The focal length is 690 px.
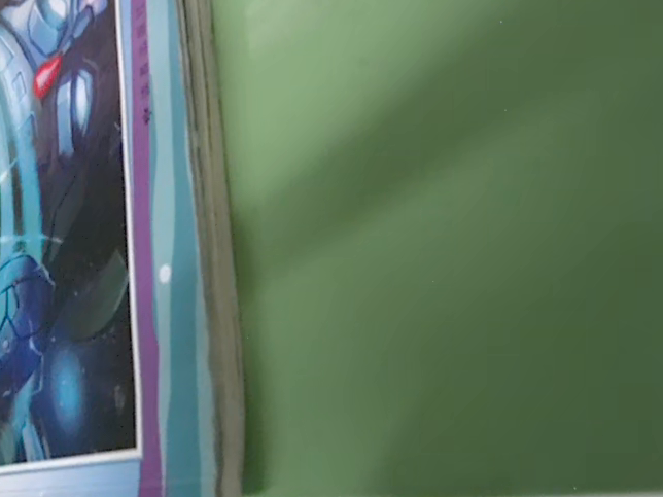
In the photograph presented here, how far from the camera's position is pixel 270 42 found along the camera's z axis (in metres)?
0.145

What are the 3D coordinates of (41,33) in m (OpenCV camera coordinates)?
(-0.084, -0.059, 0.187)

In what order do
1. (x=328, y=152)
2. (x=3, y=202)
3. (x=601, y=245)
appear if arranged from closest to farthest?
(x=601, y=245) < (x=328, y=152) < (x=3, y=202)

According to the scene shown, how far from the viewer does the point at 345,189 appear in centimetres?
12.8

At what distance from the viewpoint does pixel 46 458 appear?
0.504ft

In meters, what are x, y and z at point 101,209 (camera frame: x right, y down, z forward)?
(-0.054, -0.008, 0.156)

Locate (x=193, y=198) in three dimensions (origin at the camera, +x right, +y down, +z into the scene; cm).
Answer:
(-2.8, -0.9, 13.9)

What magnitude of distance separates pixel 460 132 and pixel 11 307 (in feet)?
0.395

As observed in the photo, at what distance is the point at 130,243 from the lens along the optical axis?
149 millimetres

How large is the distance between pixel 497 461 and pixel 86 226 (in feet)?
0.321

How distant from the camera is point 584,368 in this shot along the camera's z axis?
0.106 m

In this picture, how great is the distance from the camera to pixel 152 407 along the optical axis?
0.136 metres

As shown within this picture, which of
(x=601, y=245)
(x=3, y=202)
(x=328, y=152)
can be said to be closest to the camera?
(x=601, y=245)

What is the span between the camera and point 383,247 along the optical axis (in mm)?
123

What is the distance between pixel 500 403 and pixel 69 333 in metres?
0.094

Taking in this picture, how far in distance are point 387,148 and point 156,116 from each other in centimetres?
5.4

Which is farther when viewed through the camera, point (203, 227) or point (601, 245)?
point (203, 227)

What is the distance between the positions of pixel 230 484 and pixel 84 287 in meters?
0.057

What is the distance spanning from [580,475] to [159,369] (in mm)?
71

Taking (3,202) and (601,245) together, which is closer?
(601,245)

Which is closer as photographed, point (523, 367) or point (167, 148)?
point (523, 367)

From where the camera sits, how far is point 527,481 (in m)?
0.107

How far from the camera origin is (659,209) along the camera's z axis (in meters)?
0.105
